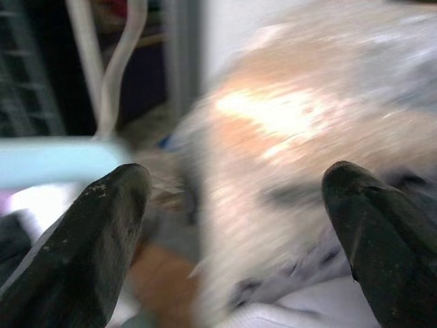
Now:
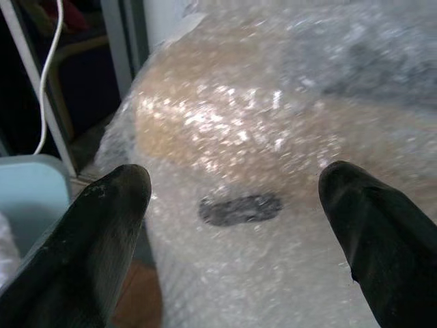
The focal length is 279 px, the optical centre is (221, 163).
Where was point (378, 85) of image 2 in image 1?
out of view
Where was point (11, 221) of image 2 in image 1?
hidden
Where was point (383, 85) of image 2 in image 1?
out of view
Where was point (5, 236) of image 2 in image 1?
hidden
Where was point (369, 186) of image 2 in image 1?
on the gripper
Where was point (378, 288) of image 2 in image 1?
on the gripper
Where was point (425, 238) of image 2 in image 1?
on the gripper
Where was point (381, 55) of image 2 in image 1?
out of view
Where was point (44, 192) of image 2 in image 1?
hidden
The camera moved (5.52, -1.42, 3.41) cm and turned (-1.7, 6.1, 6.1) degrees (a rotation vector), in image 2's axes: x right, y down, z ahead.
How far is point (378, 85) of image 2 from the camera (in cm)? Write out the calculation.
In image 1: out of view, so can't triangulate
Depth ≈ 12.0 cm
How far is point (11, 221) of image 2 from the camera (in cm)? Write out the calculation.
In image 1: hidden, so can't triangulate
Depth ≈ 38.2 cm
